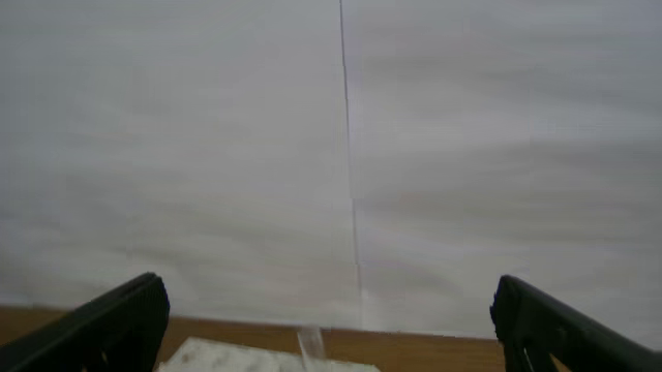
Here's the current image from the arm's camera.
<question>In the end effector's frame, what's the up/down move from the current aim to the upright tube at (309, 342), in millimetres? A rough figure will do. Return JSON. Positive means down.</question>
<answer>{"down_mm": 285}</answer>
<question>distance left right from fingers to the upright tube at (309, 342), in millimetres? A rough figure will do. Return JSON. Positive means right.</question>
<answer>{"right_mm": -28}</answer>
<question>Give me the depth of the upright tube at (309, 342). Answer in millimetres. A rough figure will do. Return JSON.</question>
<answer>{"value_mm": 411}</answer>
